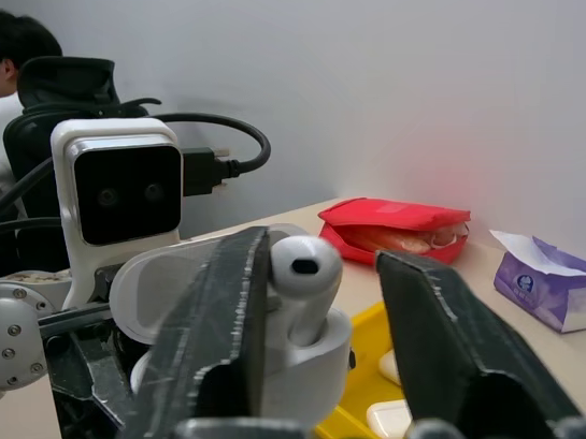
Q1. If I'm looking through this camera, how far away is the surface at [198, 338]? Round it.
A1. It's roughly 6 centimetres from the lens.

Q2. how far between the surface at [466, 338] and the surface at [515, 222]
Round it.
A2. It comes to 72 centimetres.

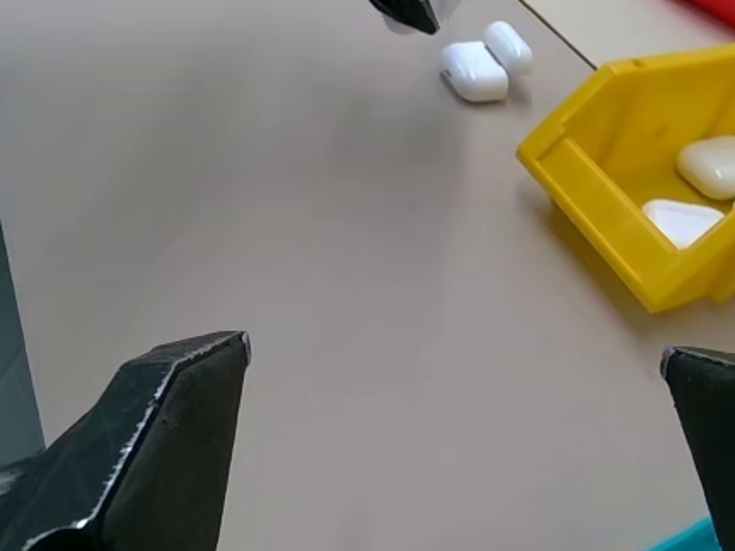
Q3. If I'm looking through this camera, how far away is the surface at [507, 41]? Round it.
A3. It's roughly 41 centimetres from the lens.

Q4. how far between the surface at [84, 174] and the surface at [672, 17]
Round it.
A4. It comes to 46 centimetres.

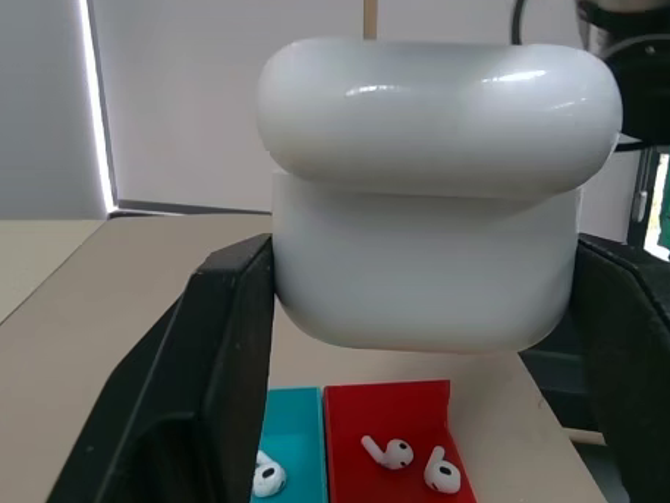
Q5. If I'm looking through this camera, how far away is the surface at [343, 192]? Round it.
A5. It's roughly 9 centimetres from the lens.

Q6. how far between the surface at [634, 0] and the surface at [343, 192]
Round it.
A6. It comes to 22 centimetres.

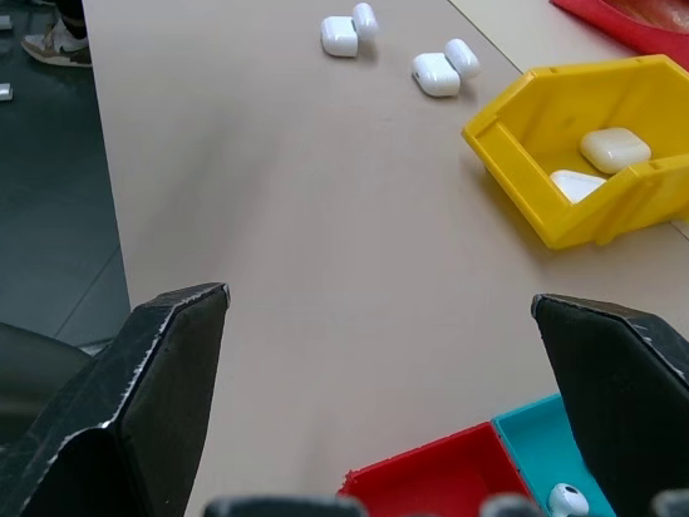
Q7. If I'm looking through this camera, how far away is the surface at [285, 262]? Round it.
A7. It's roughly 29 centimetres from the lens.

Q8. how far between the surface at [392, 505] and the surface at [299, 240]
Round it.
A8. It comes to 16 centimetres.

